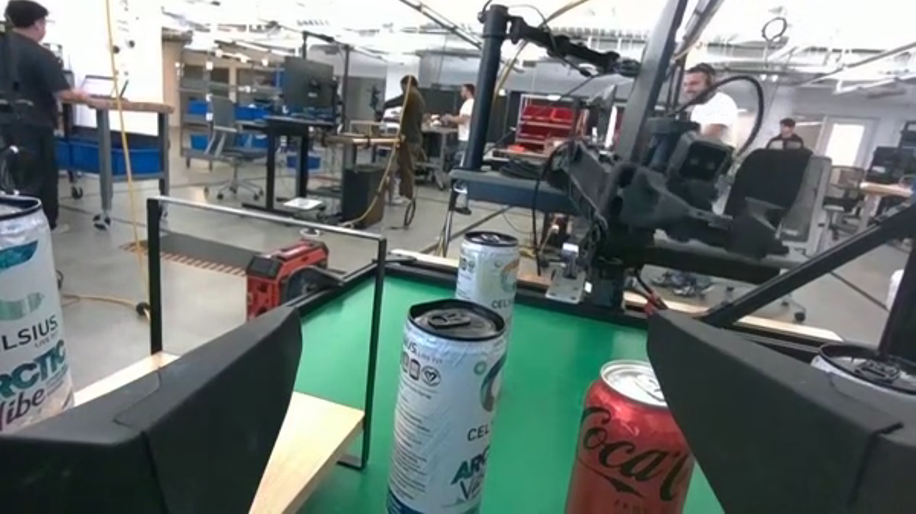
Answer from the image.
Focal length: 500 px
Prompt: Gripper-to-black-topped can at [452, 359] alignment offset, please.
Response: 0 mm left; 82 mm down

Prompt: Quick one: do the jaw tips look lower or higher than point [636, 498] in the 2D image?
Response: higher

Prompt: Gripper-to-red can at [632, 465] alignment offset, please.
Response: 97 mm right; 146 mm down

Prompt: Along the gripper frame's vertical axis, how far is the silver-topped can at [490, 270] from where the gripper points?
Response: 109 mm down

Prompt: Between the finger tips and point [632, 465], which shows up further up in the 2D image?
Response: the finger tips

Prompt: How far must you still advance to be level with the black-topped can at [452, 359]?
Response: approximately 116 mm

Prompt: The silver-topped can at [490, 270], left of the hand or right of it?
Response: right

